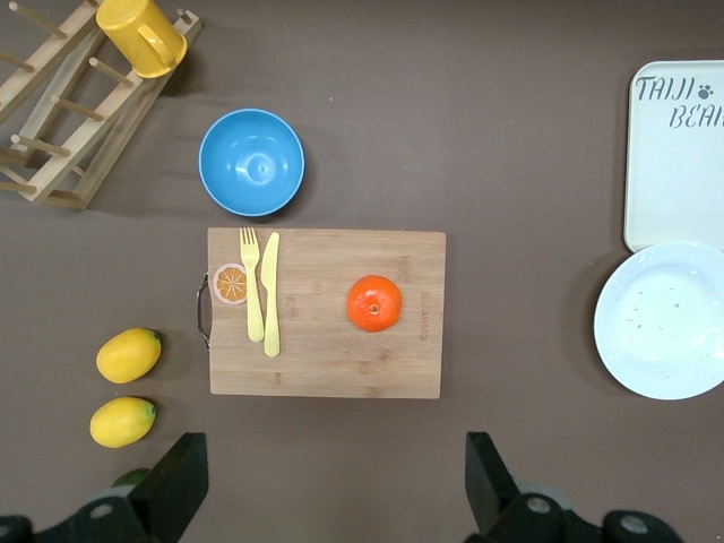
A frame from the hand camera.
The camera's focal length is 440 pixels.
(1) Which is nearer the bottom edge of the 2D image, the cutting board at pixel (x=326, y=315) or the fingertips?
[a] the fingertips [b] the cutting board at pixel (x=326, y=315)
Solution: a
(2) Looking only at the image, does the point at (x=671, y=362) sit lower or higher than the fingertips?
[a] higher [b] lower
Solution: a
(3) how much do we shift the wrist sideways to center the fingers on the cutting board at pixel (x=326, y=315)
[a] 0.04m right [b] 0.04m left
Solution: b
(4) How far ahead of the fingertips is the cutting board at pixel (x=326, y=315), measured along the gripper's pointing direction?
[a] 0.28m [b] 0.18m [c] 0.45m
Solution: c
